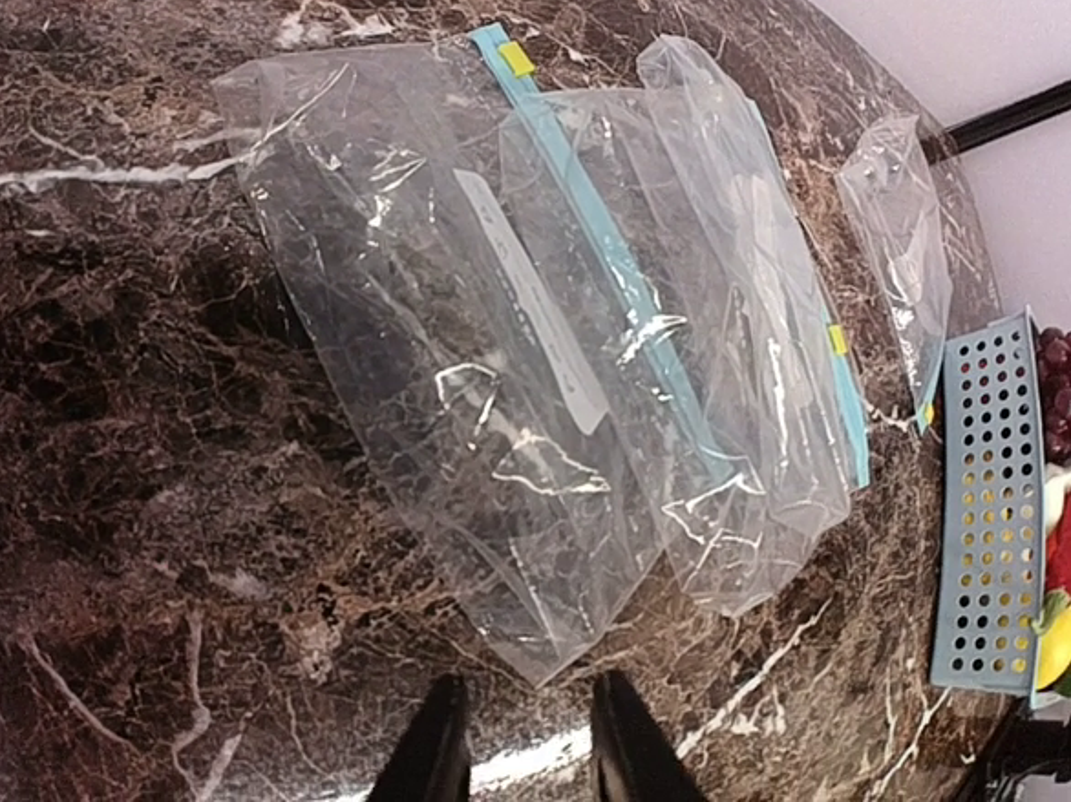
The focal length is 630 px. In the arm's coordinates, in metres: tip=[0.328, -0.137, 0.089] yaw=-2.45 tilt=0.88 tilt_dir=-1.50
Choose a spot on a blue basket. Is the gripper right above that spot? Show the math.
Blue basket: pixel (995, 545)
Going straight down, the gripper lands at: (364, 632)
Gap right in the image ~ 0.406 m
Gap up in the image ~ -0.009 m (measured in the arm's xy plane; from this camera angle, the point appears above the landing spot)
Image right, in the arm's axes = (cos(yaw), sin(yaw)) = (cos(-2.45), sin(-2.45)) = (-0.770, -0.638)
Image up, in the arm's axes = (-sin(yaw), cos(yaw)) = (0.638, -0.770)
Move = gap right * image right + gap up * image up = 0.406 * (-0.770, -0.638) + (-0.009) * (0.638, -0.770) = (-0.318, -0.252) m
Goal = tip + move = (0.328, -0.137) + (-0.318, -0.252) = (0.010, -0.389) m
Distance to move = sqrt((-0.318)**2 + (-0.252)**2) = 0.406 m
Lined up (within 0.02 m)? 0.406 >= 0.02, so no
